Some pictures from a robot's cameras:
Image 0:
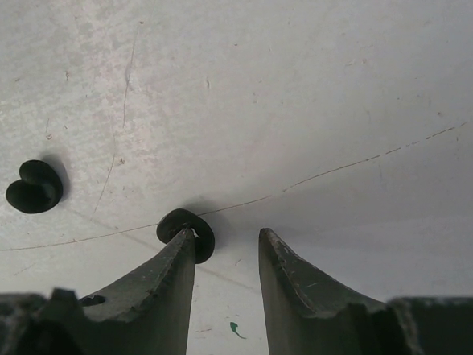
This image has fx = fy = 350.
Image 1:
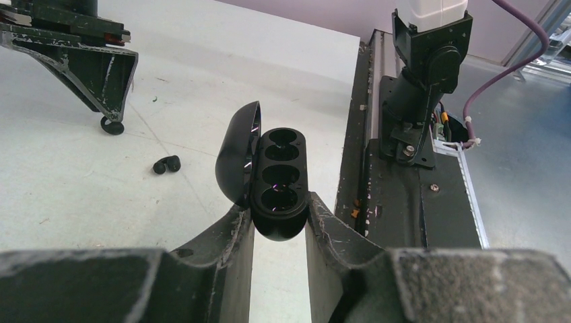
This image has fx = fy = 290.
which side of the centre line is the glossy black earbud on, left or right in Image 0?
left
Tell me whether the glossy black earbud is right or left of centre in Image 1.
left
